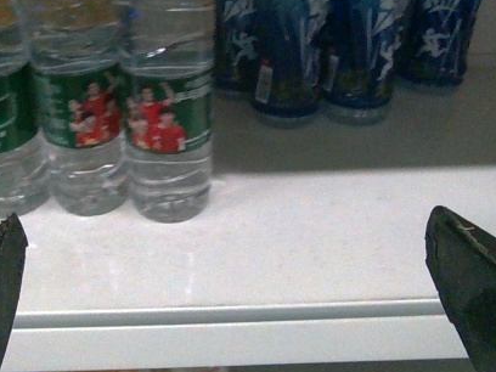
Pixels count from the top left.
- required vertical end effector shift to the white shelf board seen at [298, 269], wrist frame: 17cm down
- the white shelf board seen at [298, 269] lateral offset from jaws: 7cm right
- measured depth of the white shelf board seen at [298, 269]: 32cm
